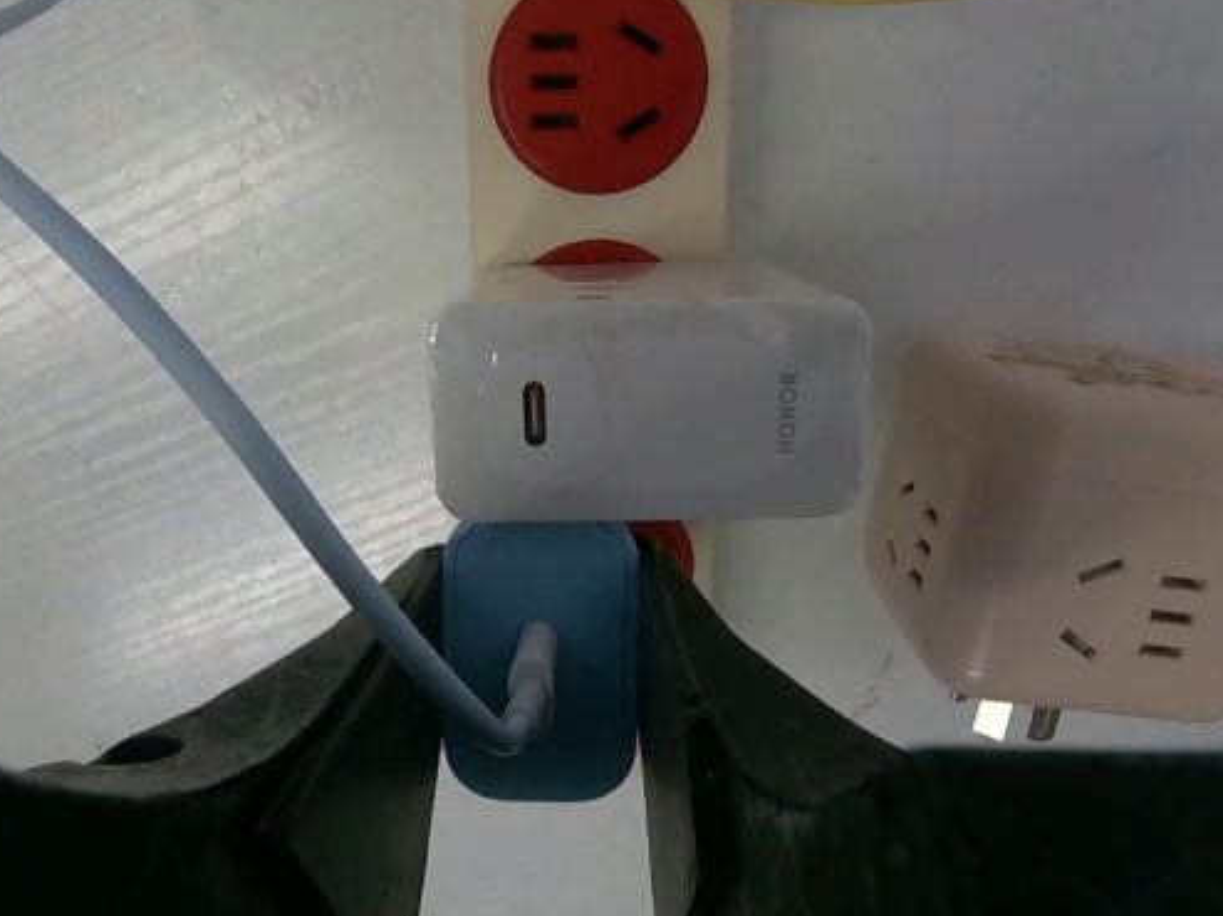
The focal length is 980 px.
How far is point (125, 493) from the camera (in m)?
0.218
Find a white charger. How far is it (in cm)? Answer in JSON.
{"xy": [632, 392], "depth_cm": 12.1}
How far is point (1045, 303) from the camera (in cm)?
20.4
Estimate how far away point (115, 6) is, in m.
0.188
